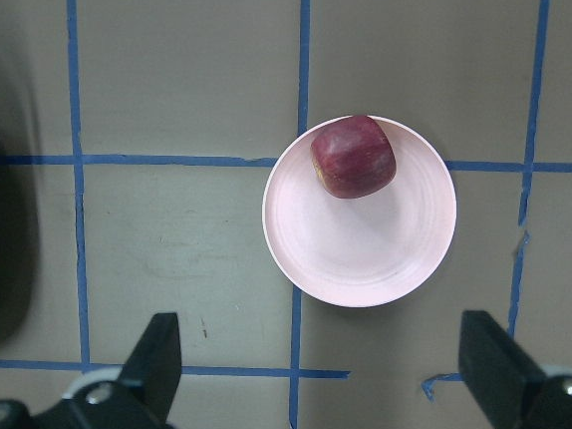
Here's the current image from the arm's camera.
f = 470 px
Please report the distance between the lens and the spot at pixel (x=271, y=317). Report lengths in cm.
52.2cm

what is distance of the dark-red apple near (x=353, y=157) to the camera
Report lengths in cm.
41.6cm

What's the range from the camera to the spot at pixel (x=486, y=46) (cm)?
47.4cm

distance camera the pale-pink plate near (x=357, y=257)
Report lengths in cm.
50.4cm

